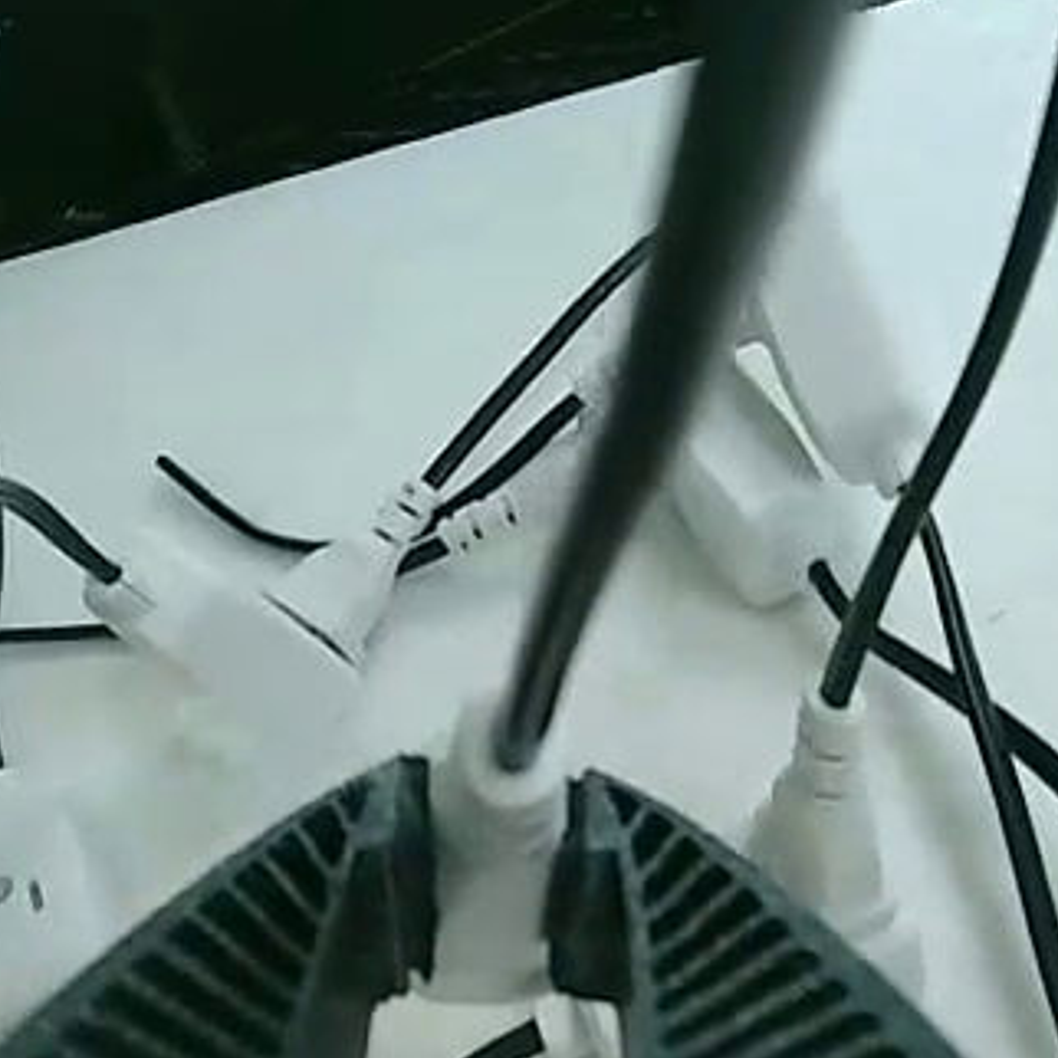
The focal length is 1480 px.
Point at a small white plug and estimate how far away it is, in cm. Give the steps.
Pixel: (501, 819)
Endpoints: (436, 848), (554, 851)
Size in the image = sqrt((554 - 436)^2 + (851 - 848)^2) = 118 px
Physical size: about 1.0 cm
Depth = focal length * physical size / size in the image = 1480 * 1.0 / 118 = 12.5 cm
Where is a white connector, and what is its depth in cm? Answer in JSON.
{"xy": [34, 905], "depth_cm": 25.2}
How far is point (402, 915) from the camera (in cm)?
12.5
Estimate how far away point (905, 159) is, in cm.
36.6
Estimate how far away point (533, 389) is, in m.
0.343
